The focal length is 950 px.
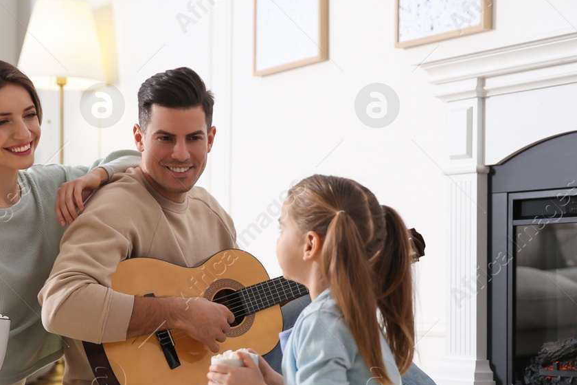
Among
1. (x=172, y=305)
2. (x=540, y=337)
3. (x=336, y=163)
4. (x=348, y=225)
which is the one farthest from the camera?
(x=336, y=163)

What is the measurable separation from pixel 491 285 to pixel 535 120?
1.39 ft

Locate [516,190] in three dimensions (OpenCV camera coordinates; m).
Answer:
(0.57, 0.00, 2.40)

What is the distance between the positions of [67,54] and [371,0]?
1509 mm

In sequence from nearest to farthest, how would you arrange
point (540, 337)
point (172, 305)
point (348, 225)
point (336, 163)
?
1. point (348, 225)
2. point (172, 305)
3. point (540, 337)
4. point (336, 163)

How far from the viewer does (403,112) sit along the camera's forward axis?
9.55 ft

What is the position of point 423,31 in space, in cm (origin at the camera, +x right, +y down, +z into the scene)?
(40, -47, 286)

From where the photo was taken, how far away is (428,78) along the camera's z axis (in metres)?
2.71

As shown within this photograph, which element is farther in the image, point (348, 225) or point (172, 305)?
point (172, 305)

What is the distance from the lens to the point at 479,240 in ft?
7.99

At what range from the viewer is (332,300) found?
134 centimetres

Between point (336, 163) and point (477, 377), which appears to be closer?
point (477, 377)

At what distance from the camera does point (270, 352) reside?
6.30 ft

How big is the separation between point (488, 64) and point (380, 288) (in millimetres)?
1173

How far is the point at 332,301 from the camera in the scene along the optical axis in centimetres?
134

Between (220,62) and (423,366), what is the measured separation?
1470mm

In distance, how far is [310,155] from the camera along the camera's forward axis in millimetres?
3266

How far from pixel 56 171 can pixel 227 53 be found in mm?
1633

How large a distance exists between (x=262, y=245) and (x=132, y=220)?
60.1 inches

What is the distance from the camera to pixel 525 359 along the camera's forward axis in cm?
235

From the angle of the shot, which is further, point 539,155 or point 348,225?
point 539,155

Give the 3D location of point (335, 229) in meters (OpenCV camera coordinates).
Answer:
(0.07, 0.05, 1.34)

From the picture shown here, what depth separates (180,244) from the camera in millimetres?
2013
